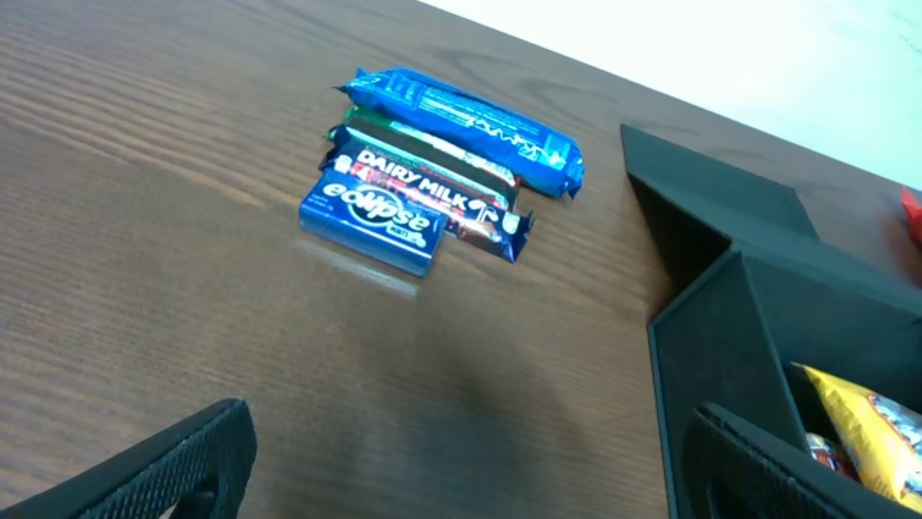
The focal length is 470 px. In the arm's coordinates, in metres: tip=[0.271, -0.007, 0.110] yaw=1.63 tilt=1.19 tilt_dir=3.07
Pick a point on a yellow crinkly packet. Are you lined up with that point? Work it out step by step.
Yellow crinkly packet: at (879, 427)
Going straight down, the gripper lands: below the image
Offset right in the image ≈ 0.223 m
Offset up in the image ≈ 0.047 m
Image right, in the arm's axes = (cos(yaw), sin(yaw)) = (cos(1.63), sin(1.63)) = (-0.059, 0.998)
Image up, in the arm's axes = (-sin(yaw), cos(yaw)) = (-0.998, -0.059)
Move = offset right * image right + offset up * image up = 0.223 * (-0.059, 0.998) + 0.047 * (-0.998, -0.059) = (-0.060, 0.220) m
Target = tip + move = (0.271, -0.007) + (-0.060, 0.220) = (0.211, 0.213) m
Distance to move = sqrt((-0.060)^2 + 0.220^2) = 0.228 m
Lined up (within 0.02 m)? 0.228 >= 0.02, so no
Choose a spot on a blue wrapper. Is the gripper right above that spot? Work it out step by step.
Blue wrapper: at (360, 215)
Going straight down, the gripper lands: below the image
Offset right in the image ≈ -0.028 m
Offset up in the image ≈ 0.153 m
Image right, in the arm's axes = (cos(yaw), sin(yaw)) = (cos(1.63), sin(1.63)) = (-0.059, 0.998)
Image up, in the arm's axes = (-sin(yaw), cos(yaw)) = (-0.998, -0.059)
Move = offset right * image right + offset up * image up = -0.028 * (-0.059, 0.998) + 0.153 * (-0.998, -0.059) = (-0.151, -0.037) m
Target = tip + move = (0.271, -0.007) + (-0.151, -0.037) = (0.120, -0.044) m
Distance to move = sqrt((-0.151)^2 + (-0.037)^2) = 0.155 m
Lined up (within 0.02 m)? 0.155 >= 0.02, so no
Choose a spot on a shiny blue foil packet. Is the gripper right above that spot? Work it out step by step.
Shiny blue foil packet: at (421, 101)
Going straight down, the gripper lands: below the image
Offset right in the image ≈ -0.005 m
Offset up in the image ≈ 0.257 m
Image right, in the arm's axes = (cos(yaw), sin(yaw)) = (cos(1.63), sin(1.63)) = (-0.059, 0.998)
Image up, in the arm's axes = (-sin(yaw), cos(yaw)) = (-0.998, -0.059)
Move = offset right * image right + offset up * image up = -0.005 * (-0.059, 0.998) + 0.257 * (-0.998, -0.059) = (-0.256, -0.020) m
Target = tip + move = (0.271, -0.007) + (-0.256, -0.020) = (0.015, -0.027) m
Distance to move = sqrt((-0.256)^2 + (-0.020)^2) = 0.257 m
Lined up (within 0.02 m)? 0.257 >= 0.02, so no
